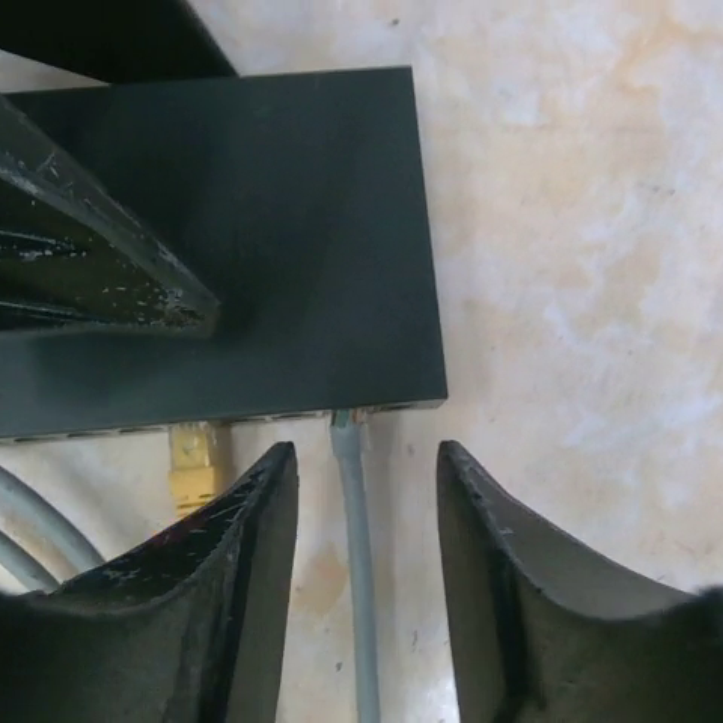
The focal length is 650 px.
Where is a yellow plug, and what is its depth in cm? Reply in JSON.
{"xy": [196, 475], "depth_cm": 17.8}
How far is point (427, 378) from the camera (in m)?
0.176
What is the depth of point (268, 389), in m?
0.175
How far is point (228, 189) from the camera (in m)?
0.183
